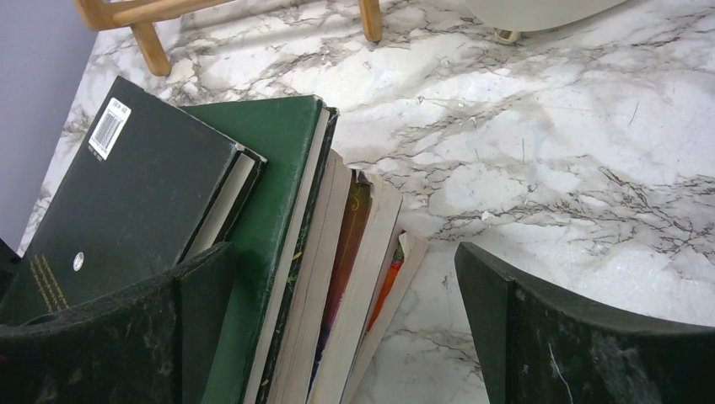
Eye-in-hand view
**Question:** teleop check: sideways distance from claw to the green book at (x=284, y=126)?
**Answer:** Approximately 26 mm left.

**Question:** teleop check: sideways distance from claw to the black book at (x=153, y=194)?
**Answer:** Approximately 88 mm left.

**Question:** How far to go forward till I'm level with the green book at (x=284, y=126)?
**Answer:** Something like 47 mm.

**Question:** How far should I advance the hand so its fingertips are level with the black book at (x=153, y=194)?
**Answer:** 30 mm ahead.

